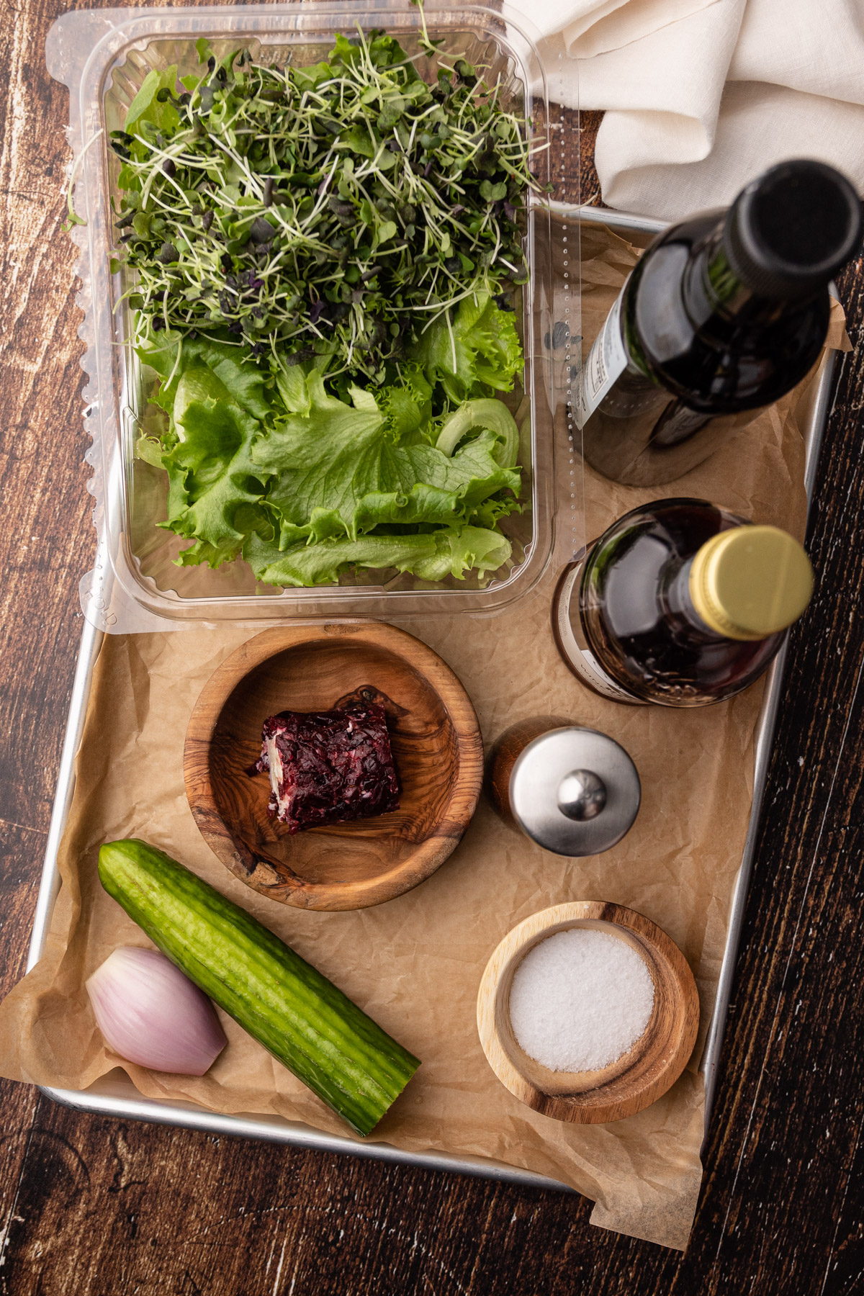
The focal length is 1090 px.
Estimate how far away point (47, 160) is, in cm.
43.3
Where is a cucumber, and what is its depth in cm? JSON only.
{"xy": [259, 984], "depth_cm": 37.9}
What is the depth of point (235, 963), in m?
0.380
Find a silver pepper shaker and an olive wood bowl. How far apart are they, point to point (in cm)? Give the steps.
Silver pepper shaker: pixel (565, 787), depth: about 34.3 cm
Olive wood bowl: pixel (320, 687), depth: about 40.1 cm
Difference across the image: about 8.8 cm
Depth difference = 40.1 - 34.3 = 5.8 cm
Straight-line distance = sqrt(difference across the image^2 + depth difference^2) = sqrt(8.8^2 + 5.8^2) = 10.5 cm
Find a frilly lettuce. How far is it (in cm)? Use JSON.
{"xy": [335, 459], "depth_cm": 34.1}
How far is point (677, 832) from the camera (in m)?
0.401
